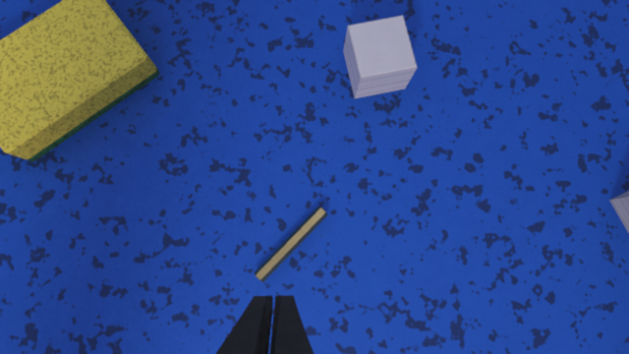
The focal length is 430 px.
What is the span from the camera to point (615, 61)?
32.8 centimetres

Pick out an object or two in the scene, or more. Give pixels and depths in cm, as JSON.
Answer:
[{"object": "block", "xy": [378, 56], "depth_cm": 28.4}, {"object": "sponge", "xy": [66, 75], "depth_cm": 28.9}]

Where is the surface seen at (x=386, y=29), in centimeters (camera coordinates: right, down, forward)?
(4.9, -9.9, 28.8)

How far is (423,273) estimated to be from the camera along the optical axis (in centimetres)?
29.7

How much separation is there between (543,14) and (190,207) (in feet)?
1.01

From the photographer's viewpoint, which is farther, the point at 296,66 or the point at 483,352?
the point at 296,66

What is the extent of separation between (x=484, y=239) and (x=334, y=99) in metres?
0.15

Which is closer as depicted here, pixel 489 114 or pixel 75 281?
pixel 75 281

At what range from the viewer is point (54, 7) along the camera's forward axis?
11.72 inches

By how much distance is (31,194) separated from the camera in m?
0.30

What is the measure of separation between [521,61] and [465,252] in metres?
0.15

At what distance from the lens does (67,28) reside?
29.5 cm

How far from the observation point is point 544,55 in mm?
328

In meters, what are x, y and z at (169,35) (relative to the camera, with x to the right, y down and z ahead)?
(-0.111, -0.108, 0.327)

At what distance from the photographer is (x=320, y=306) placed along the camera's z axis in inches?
11.50

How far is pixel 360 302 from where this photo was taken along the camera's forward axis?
0.29m

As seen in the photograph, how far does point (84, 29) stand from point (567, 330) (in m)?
0.39
